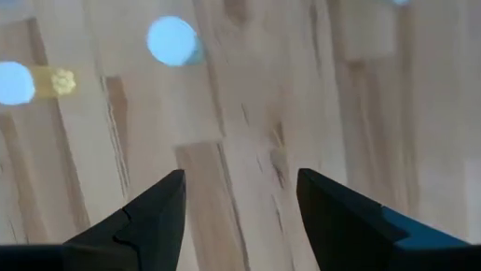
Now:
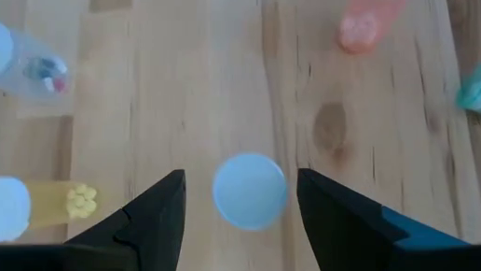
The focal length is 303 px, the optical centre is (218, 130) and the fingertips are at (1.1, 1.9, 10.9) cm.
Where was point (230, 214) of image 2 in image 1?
[164, 56]
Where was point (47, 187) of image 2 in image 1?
[37, 70]
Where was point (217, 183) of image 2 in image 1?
[152, 38]
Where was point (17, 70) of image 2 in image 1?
out of view
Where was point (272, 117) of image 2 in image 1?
out of view
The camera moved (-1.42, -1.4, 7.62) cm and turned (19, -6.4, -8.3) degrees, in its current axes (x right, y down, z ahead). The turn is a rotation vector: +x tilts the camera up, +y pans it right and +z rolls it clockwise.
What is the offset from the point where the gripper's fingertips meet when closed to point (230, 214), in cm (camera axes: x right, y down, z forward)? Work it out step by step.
In image 1: (164, 56)
Lens distortion: small
With the camera's turn undone = (164, 56) rotated by (-19, 6.4, 8.3) degrees = (203, 154)
Disparity in y = 154 − 214 = -60 px
Pixels from centre = 154 − 130 = 24 px
Depth = (focal length × move down − pixels from centre × move ahead) / disparity = (303 × (-1.4) − 24 × 7.62) / (-60) = (-424.2 − 182.88) / (-60) = -607.08 / (-60) = 10.1 cm
Right of the camera = (x − centre x) × depth / focal length = (230 − 218) × 10.1 / 303 = 0.4 cm
Down from the camera = (y − centre y) × depth / focal length = (214 − 130) × 10.1 / 303 = 2.8 cm
From the fingertips = (right, down, depth) − fingertips = (0.4, 2.8, 10.1) − (1.1, 1.9, 10.9) = (-0.7, 0.9, -0.8) cm
Between the fingers? yes
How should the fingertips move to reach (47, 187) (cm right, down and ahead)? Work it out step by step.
In image 1: (37, 70)
Lens distortion: small
With the camera's turn undone = (37, 70) rotated by (-19, 6.4, 8.3) degrees = (86, 150)
Disparity in x = 86 − 47 = 39 px
Pixels from centre = 86 − 218 = -132 px
Depth = (focal length × move right − pixels from centre × move ahead) / disparity = (303 × (-1.42) − (-132) × 7.62) / 39 = (-430.26 − (-1005.84)) / 39 = 575.58 / 39 = 14.8 cm
Right of the camera = (x − centre x) × depth / focal length = (47 − 218) × 14.8 / 303 = -8.4 cm
Down from the camera = (y − centre y) × depth / focal length = (187 − 130) × 14.8 / 303 = 2.8 cm
From the fingertips = (right, down, depth) − fingertips = (-8.4, 2.8, 14.8) − (1.1, 1.9, 10.9) = (-9.5, 0.9, 3.9) cm
Between the fingers? no
